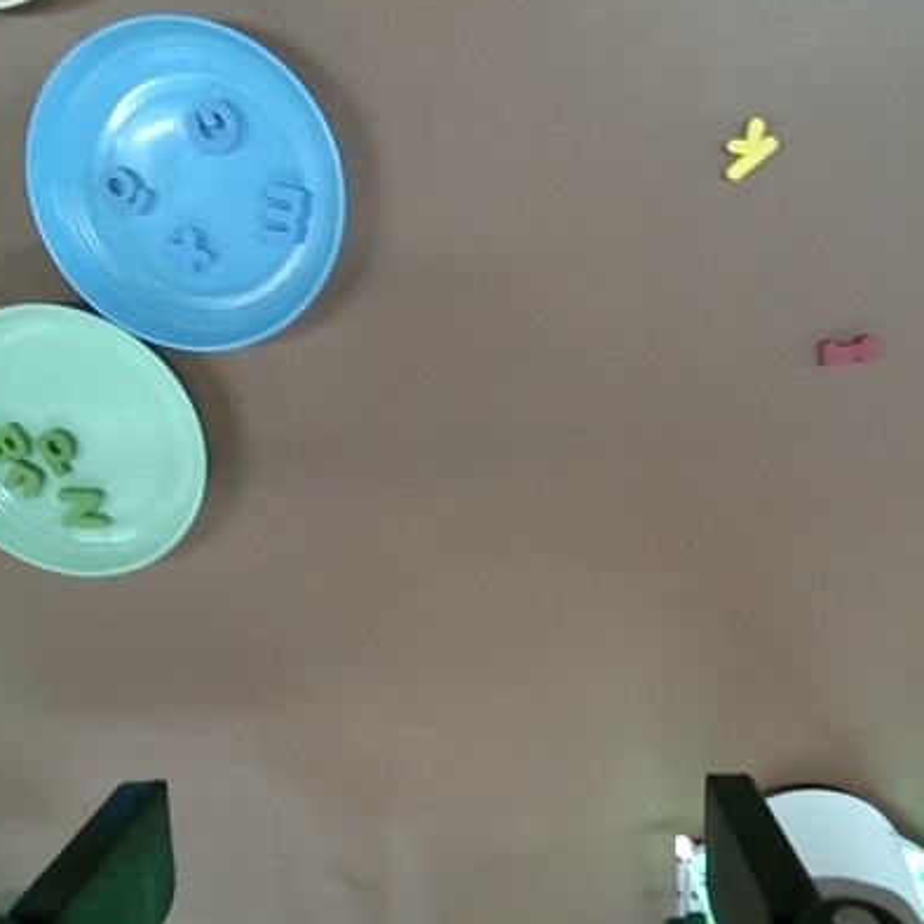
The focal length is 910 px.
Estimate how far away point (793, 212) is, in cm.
55.8
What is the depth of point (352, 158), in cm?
56.3
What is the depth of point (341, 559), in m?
0.669
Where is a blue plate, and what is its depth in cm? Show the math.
Position in the image: (188, 188)
Edges: (63, 60), (307, 304)
Size in the image = sqrt((307 - 63)**2 + (304 - 60)**2) = 345 px
Physical size ~ 19.9 cm
Depth = focal length * physical size / size in the image = 910 * 19.9 / 345 = 52.5 cm
